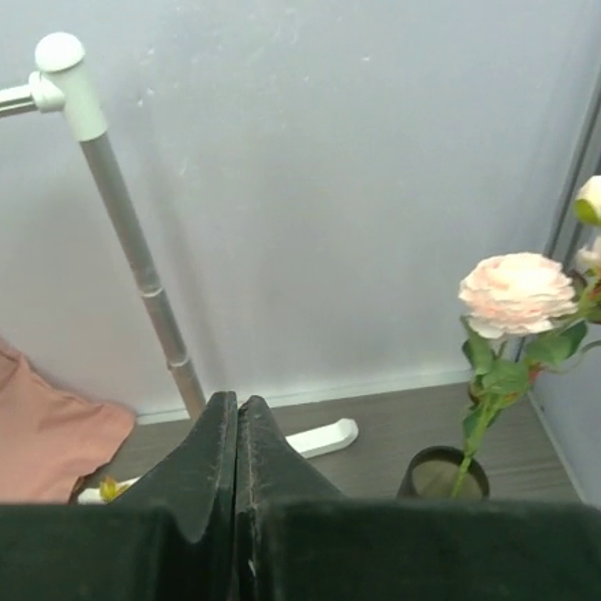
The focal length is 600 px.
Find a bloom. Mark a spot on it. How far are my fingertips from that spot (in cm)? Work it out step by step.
Where the fingertips would meet: pixel (234, 408), depth ~ 14.9 cm
Bloom: pixel (517, 294), depth ~ 41.6 cm
Forward = object depth - fingertip depth = 41.6 - 14.9 = 26.7 cm
Right of the fingertips ~ 19.4 cm
Down from the fingertips ~ -4.8 cm
Distance = sqrt(forward**2 + right**2 + down**2) = sqrt(26.7**2 + 19.4**2 + (-4.8)**2) = 33.4 cm
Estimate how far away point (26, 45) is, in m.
0.50
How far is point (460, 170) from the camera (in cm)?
62.8
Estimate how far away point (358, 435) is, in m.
0.80
